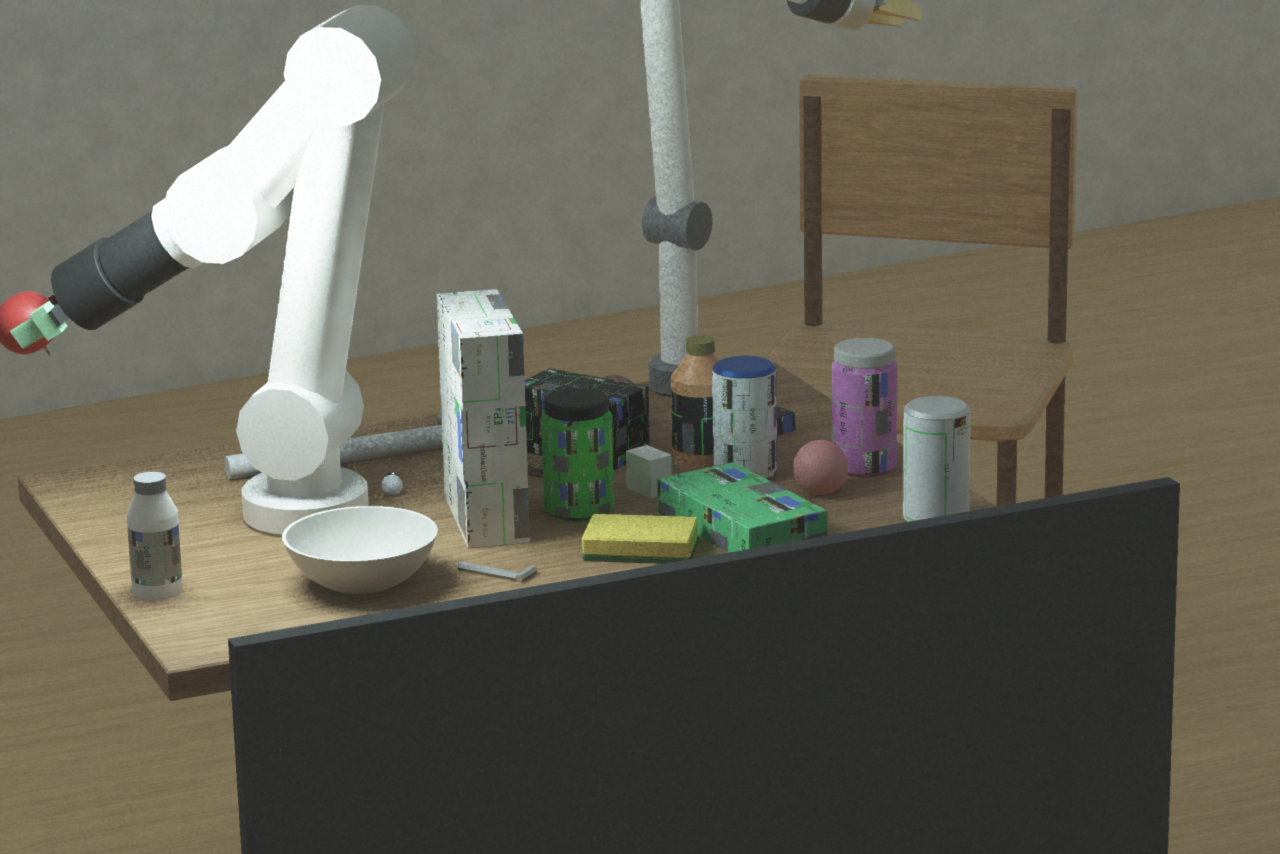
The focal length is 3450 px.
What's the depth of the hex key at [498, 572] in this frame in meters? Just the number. 3.34
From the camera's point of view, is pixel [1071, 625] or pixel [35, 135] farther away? pixel [35, 135]
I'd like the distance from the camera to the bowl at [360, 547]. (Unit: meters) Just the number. 3.39
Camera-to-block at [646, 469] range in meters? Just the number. 3.54
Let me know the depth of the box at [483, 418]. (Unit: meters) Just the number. 3.38
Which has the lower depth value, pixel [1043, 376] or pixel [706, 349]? pixel [706, 349]
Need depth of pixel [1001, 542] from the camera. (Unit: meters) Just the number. 3.12
